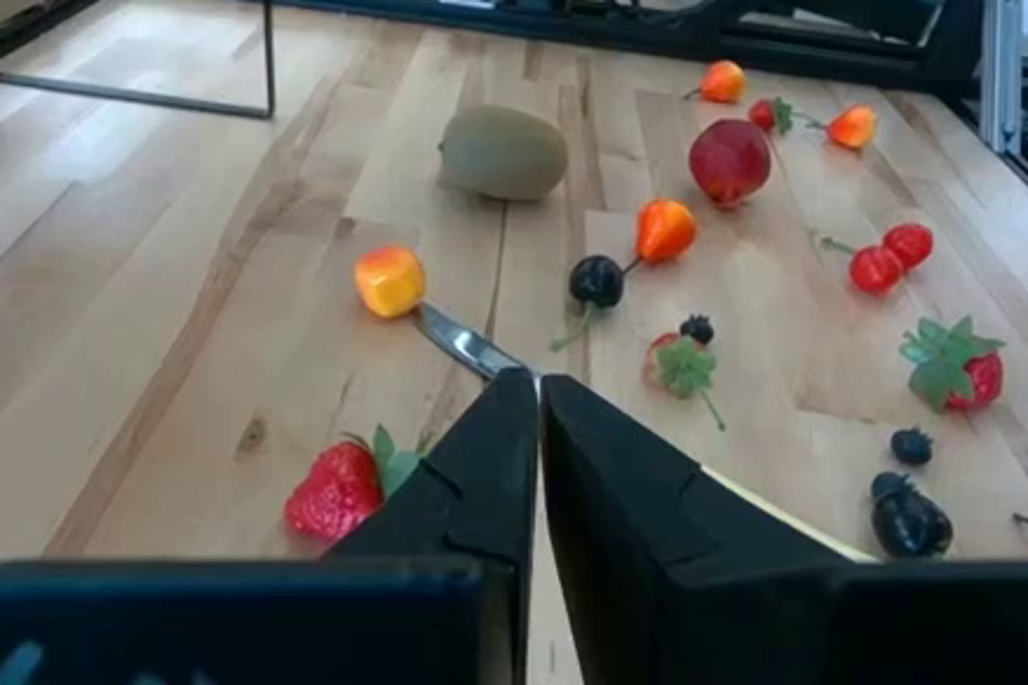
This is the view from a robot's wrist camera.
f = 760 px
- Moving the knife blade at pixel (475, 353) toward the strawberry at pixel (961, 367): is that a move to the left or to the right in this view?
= right
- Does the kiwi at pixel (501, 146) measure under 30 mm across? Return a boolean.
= false
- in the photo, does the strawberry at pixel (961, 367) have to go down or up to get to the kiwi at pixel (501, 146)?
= up
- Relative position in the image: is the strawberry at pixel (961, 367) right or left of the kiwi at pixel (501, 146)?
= right
